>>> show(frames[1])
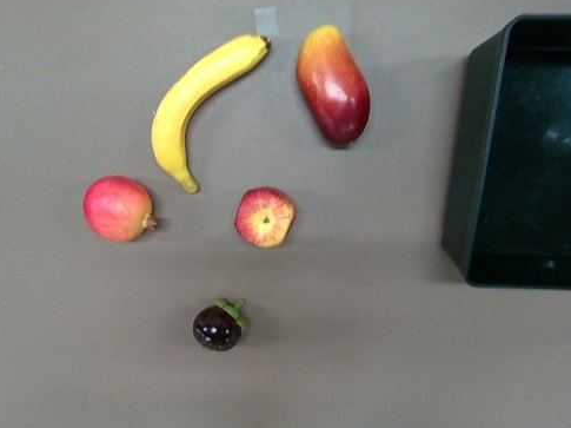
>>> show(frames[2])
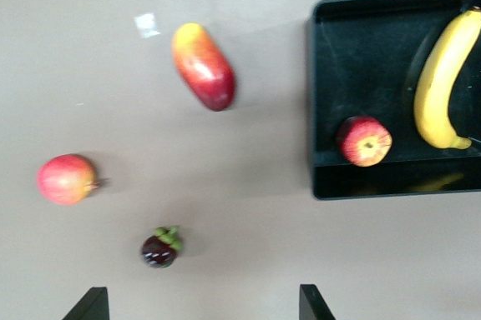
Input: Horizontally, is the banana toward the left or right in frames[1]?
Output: left
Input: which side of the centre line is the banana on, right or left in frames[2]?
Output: right
